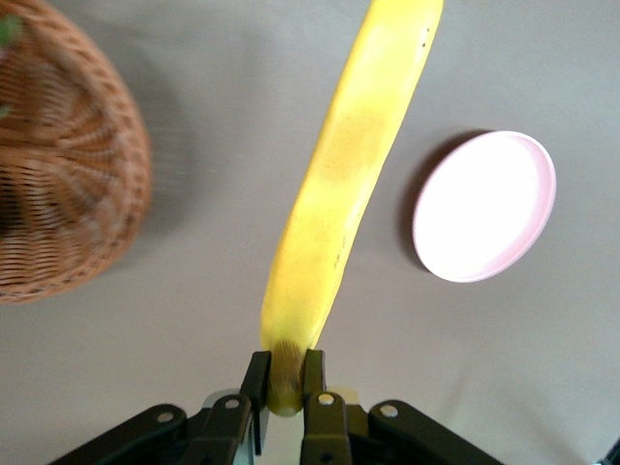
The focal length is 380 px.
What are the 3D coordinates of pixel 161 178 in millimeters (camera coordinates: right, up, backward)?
(-148, 54, -365)

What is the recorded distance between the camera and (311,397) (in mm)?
118

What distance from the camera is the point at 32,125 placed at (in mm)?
299

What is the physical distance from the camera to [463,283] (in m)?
0.53

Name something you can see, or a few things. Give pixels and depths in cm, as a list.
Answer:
- pale pink plate [484,205]: 47.1 cm
- yellow banana [354,174]: 13.7 cm
- oval brown basket [127,165]: 28.5 cm

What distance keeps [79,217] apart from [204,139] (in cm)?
13.4

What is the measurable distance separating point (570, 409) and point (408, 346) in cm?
46.7

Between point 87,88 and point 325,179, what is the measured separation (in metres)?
0.25

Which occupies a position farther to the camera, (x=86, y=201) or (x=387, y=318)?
(x=387, y=318)

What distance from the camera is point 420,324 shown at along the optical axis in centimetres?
54.2

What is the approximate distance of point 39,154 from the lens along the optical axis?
12.17 inches

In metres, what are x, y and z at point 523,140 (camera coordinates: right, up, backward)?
(0.248, 0.110, -0.438)

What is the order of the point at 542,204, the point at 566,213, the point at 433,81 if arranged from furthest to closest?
the point at 566,213 > the point at 542,204 > the point at 433,81

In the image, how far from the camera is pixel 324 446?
8.8 centimetres

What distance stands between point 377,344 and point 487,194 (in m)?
0.25

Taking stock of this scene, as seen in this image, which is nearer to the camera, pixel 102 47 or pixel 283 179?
pixel 102 47

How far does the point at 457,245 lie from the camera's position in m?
0.49

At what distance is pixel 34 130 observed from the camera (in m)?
0.30
